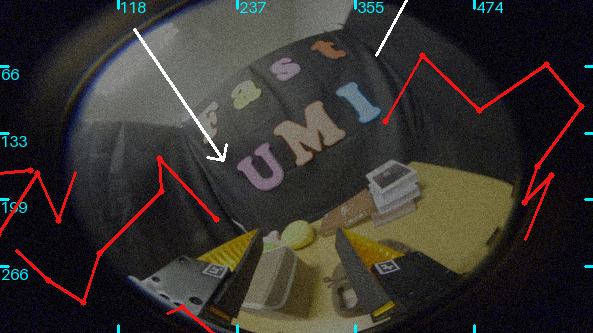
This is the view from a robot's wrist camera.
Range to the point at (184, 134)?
The point at (184, 134) sits about 102.4 cm away.
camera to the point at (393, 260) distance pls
Depth: 6.3 cm.
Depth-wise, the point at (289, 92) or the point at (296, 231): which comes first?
The point at (296, 231) is closer to the camera.
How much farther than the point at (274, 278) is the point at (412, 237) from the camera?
Looks like 5.9 cm.
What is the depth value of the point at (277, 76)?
Close to 86.0 cm.
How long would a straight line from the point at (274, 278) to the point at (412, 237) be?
Looks like 38.2 cm.
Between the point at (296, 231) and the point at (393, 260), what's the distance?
About 58.8 cm apart.
